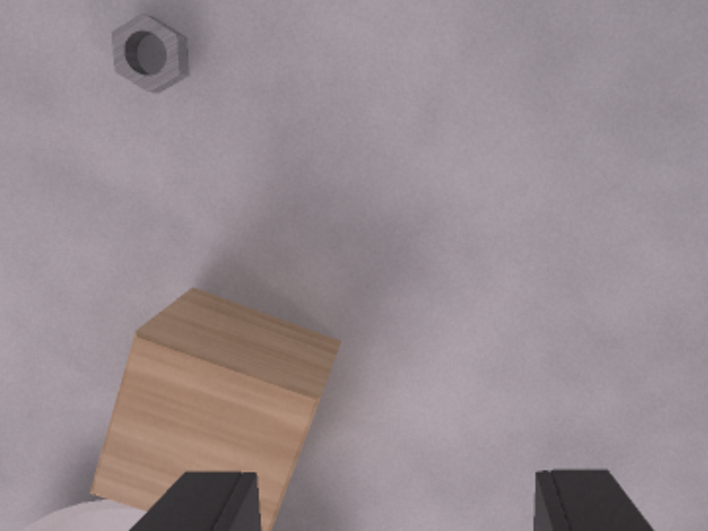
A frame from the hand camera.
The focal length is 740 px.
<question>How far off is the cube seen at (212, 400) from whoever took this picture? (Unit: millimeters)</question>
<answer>175 mm.</answer>
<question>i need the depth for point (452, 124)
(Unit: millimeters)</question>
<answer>Roughly 200 mm.</answer>
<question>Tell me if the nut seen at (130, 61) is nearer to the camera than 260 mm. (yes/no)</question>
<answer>Yes</answer>
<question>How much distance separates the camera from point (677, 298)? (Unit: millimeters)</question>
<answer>It's roughly 203 mm from the lens.</answer>
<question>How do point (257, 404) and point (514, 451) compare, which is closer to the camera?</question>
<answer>Point (257, 404) sits closer.</answer>
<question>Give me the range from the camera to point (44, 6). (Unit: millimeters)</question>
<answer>Point (44, 6) sits about 205 mm away.</answer>
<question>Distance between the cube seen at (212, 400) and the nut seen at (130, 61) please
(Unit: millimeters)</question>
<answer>Roughly 89 mm.</answer>
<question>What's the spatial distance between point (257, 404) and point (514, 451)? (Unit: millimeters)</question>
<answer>Best guess: 87 mm.</answer>
